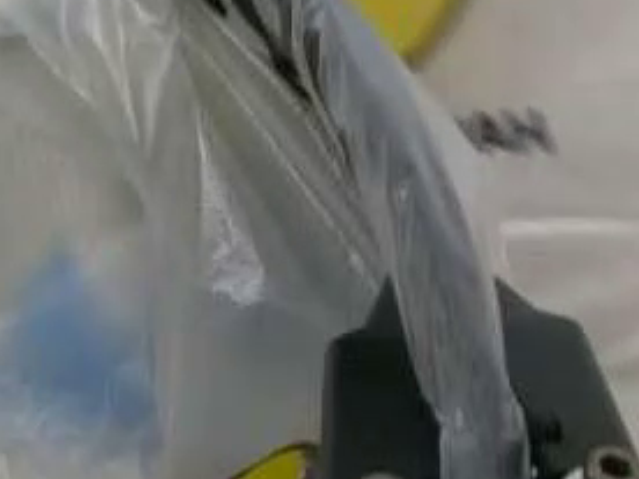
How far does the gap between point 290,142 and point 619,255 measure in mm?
249

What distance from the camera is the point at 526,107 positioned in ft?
1.07

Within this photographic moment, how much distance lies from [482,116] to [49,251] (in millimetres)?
205

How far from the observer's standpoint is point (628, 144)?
0.33 meters

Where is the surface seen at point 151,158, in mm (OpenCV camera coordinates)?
(-35, -12, 160)

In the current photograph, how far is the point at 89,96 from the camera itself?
0.16 meters

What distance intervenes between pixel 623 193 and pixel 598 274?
0.105ft

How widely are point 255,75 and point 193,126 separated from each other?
1.9 centimetres

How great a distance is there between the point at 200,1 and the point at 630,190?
0.817ft

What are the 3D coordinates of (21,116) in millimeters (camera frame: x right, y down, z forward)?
(-67, -21, 176)

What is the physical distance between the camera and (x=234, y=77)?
0.14m

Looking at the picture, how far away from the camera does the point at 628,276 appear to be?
0.34 metres

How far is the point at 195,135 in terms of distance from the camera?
0.15 metres

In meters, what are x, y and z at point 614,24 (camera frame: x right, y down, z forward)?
(0.122, -0.066, 0.309)

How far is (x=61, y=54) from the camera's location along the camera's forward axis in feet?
0.53

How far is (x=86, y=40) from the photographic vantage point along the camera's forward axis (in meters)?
0.16

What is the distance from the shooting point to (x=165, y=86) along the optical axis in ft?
0.50
